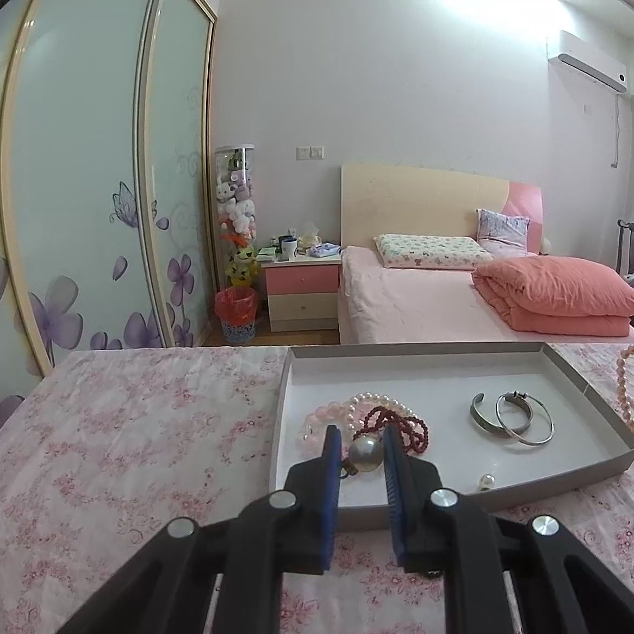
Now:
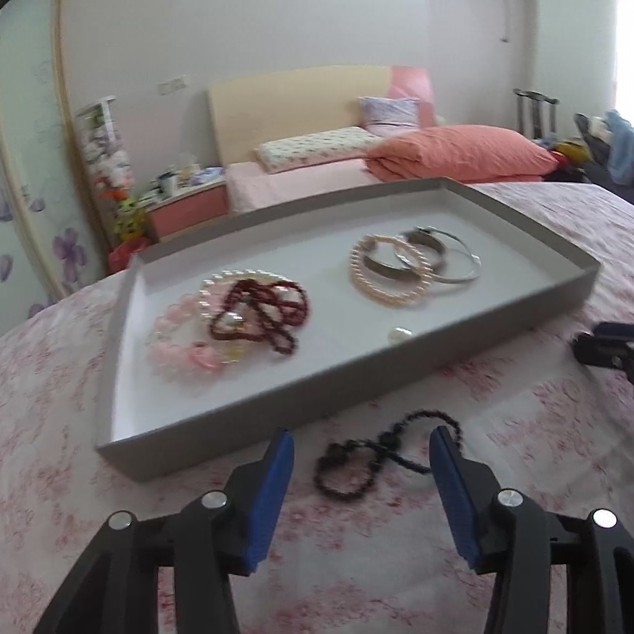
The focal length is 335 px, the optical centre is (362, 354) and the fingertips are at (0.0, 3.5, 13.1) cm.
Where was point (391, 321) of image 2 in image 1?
[484, 466]
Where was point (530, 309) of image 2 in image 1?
[580, 476]
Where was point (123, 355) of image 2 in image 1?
[280, 438]
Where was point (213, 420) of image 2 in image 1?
[355, 512]
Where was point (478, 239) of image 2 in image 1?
[558, 405]
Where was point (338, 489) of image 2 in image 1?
[425, 569]
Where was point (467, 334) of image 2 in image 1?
[531, 490]
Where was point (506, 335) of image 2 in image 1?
[557, 492]
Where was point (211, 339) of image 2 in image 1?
[354, 446]
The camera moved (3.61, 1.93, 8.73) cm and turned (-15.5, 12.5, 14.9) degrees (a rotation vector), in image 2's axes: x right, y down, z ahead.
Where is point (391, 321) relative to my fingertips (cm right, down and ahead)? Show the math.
In image 1: (484, 466)
Lens distortion: too large to triangulate
Depth by eye ~ 20.5 cm
Right of the camera = (x - centre x) * depth / focal length = (391 - 362) * 20.5 / 335 = 1.8 cm
Down from the camera = (y - centre y) * depth / focal length = (321 - 354) * 20.5 / 335 = -2.0 cm
From the fingertips = (right, down, depth) - fingertips = (1.8, -2.0, 20.5) - (0.0, 3.5, 13.1) = (1.8, -5.5, 7.4) cm
Between the fingers? no
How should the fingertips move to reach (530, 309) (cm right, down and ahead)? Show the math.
In image 1: (580, 476)
Lens distortion: too large to triangulate
Depth by eye ~ 17.5 cm
Right of the camera ~ 9.8 cm
Down from the camera ~ -2.6 cm
From the fingertips = (right, down, depth) - fingertips = (9.8, -2.6, 17.5) - (0.0, 3.5, 13.1) = (9.8, -6.1, 4.4) cm
Between the fingers? no
